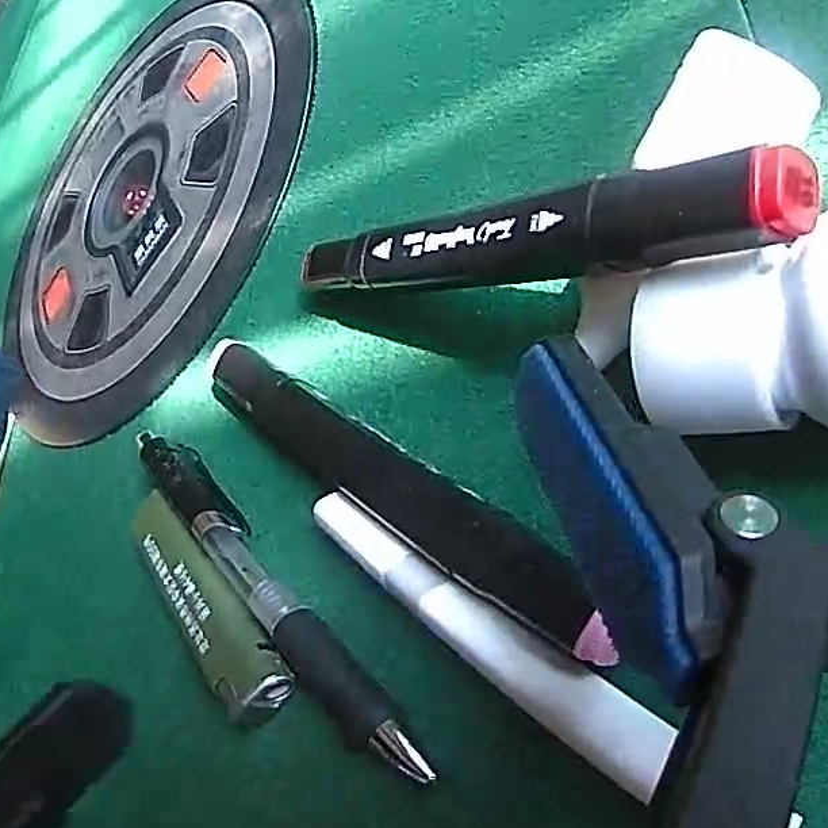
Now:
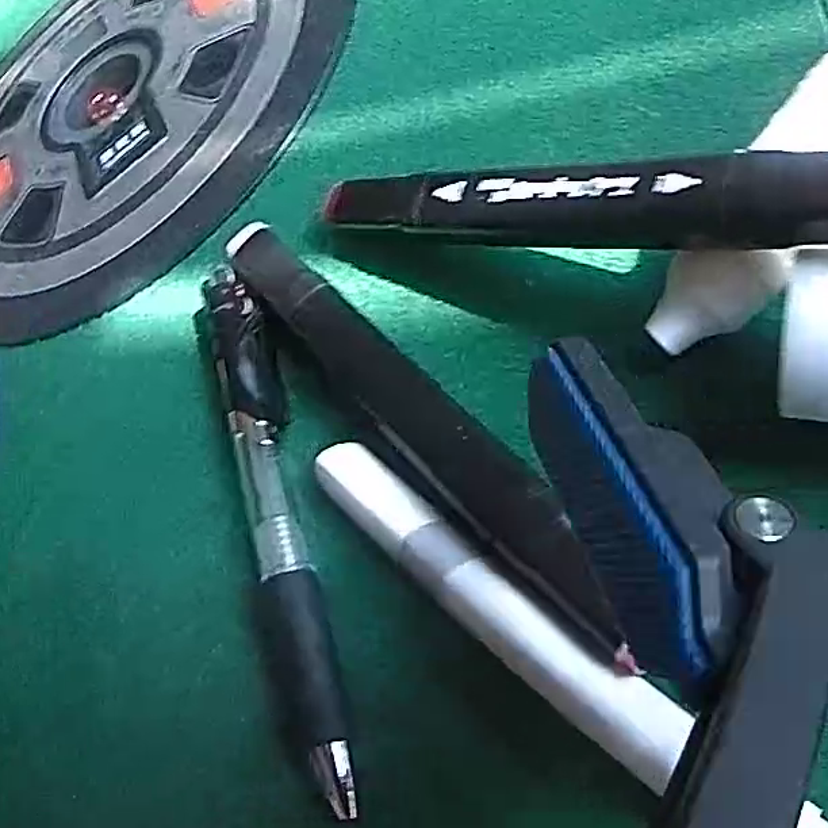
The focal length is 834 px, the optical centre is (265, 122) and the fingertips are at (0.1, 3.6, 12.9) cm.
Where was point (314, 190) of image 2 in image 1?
[299, 255]
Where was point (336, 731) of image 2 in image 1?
[380, 716]
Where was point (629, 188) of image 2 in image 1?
[509, 230]
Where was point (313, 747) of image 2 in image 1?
[369, 735]
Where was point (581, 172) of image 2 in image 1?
[474, 218]
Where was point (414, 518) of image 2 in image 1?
[390, 555]
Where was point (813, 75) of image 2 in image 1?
[684, 63]
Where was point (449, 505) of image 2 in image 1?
[409, 543]
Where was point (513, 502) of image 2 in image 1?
[460, 534]
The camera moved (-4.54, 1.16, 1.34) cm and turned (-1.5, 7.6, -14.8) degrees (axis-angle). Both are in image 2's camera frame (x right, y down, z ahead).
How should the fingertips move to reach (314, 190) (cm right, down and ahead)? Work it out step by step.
In image 1: (299, 255)
Lens distortion: small
Without the rotation = (299, 255) rotated by (1.5, -7.6, 14.8) degrees = (157, 224)
Shift in x = 157 - 314 = -157 px
Pixels from centre = 157 - 265 = -108 px
Depth = (focal length * move right - pixels from centre * move ahead) / shift = (834 * (-4.54) - (-108) * 1.34) / (-157) = (-3786.36 - (-144.72)) / (-157) = -3641.64 / (-157) = 23.2 cm
Right of the camera = (x - centre x) * depth / focal length = (314 - 265) * 23.2 / 834 = 1.4 cm
Down from the camera = (y - centre y) * depth / focal length = (190 - 122) * 23.2 / 834 = 1.9 cm
Offset = (right, down, depth) - fingertips = (1.4, 1.9, 23.2) - (0.1, 3.6, 12.9) = (1.3, -1.7, 10.3) cm
Between the fingers? no
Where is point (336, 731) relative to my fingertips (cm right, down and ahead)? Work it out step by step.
In image 1: (380, 716)
Lens distortion: too large to triangulate
Estimated depth: about 12.2 cm
Right of the camera: about 1.3 cm
Down from the camera: about 11.1 cm
Offset = (right, down, depth) - fingertips = (1.3, 11.1, 12.2) - (0.1, 3.6, 12.9) = (1.2, 7.5, -0.7) cm
Between the fingers? no
